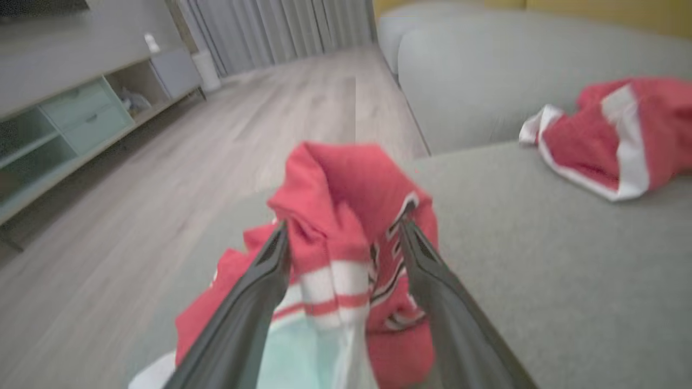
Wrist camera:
- How much farther off is the surface at (82,120) than the surface at (165,210)? Answer in cm. Answer in JSON.
- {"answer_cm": 29.0}
- Depth check: is the surface at (384,219) in front of the surface at (366,66) from the camera's point of view? Answer in JSON.
- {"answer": true}
- the camera and the surface at (287,352) more than 28 cm apart? Answer in JSON.
- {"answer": false}
- Say whether the surface at (416,28) is located less than 300 cm from the camera that shot this. Answer in JSON.
- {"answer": true}
- Depth reading at the surface at (525,251)? Answer in cm. Answer in JSON.
- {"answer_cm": 18.8}
